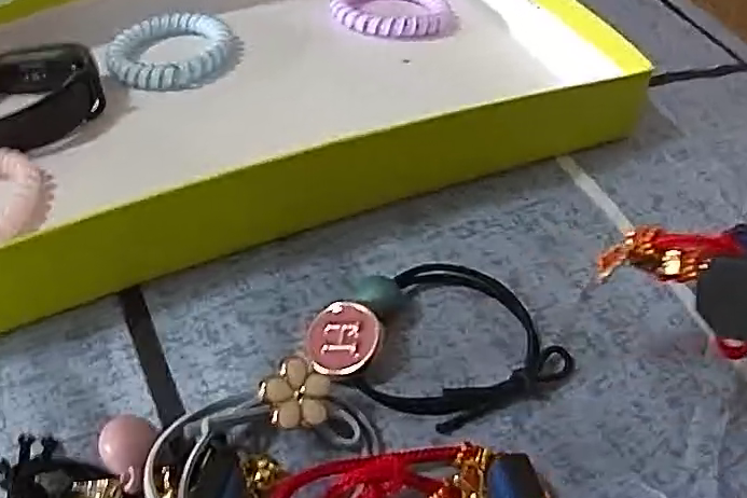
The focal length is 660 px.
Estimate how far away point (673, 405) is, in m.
0.17
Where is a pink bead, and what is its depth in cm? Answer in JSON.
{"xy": [124, 443], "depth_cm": 14.4}
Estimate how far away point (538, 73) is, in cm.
26.3
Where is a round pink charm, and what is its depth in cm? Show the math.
Pixel: (346, 331)
Edges: (318, 315), (366, 363)
Apparent size = √((366 - 318)² + (363 - 315)²) = 68 px
Physical size ≈ 1.8 cm
Depth = focal length · physical size / apparent size = 660 · 1.8 / 68 = 17.5 cm
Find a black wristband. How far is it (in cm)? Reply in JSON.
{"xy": [64, 78], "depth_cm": 23.1}
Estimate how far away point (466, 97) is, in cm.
24.5
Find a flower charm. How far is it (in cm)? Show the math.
Pixel: (298, 395)
Edges: (273, 421), (323, 373)
Apparent size = √((323 - 273)² + (421 - 373)²) = 69 px
Physical size ≈ 1.6 cm
Depth = focal length · physical size / apparent size = 660 · 1.6 / 69 = 15.3 cm
